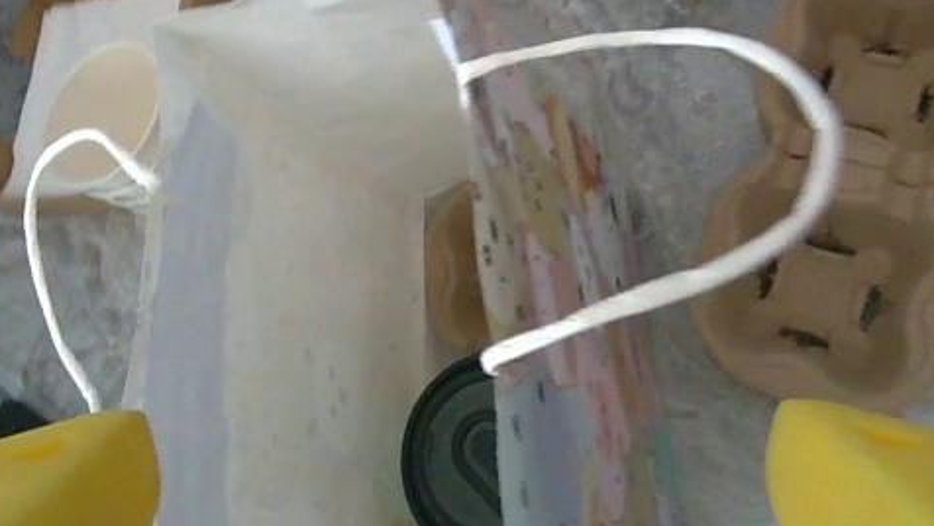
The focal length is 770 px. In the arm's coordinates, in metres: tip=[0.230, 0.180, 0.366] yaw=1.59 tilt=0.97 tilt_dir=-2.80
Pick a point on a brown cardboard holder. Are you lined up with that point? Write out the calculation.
Brown cardboard holder: at (850, 318)
Going straight down, the gripper lands at: (756, 501)
Gap right in the picture ≈ 0.059 m
Gap up in the picture ≈ 0.077 m
Picture right, in the arm's axes = (cos(yaw), sin(yaw)) = (cos(1.59), sin(1.59)) = (-0.019, 1.000)
Picture up, in the arm's axes = (-sin(yaw), cos(yaw)) = (-1.000, -0.019)
Move = gap right × picture right + gap up × picture up = 0.059 × (-0.019, 1.000) + 0.077 × (-1.000, -0.019) = (-0.078, 0.058) m
New position = tip + move = (0.230, 0.180) + (-0.078, 0.058) = (0.152, 0.238) m
Distance to move = √((-0.078)² + 0.058²) = 0.097 m
Lined up (within 0.02 m)? 0.097 ≥ 0.02, so no
